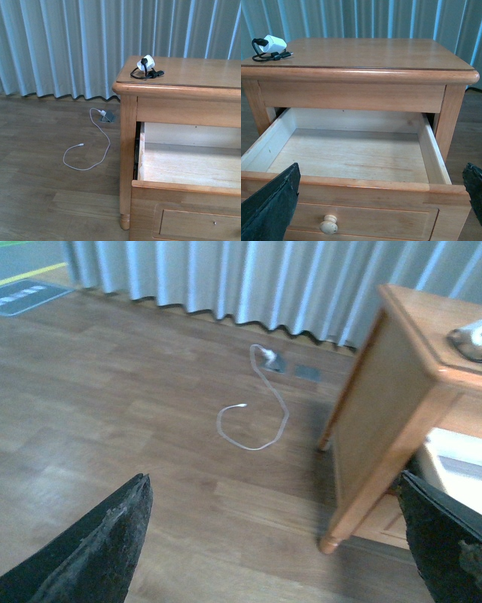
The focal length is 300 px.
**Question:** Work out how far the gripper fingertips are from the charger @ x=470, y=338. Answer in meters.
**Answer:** 0.433m

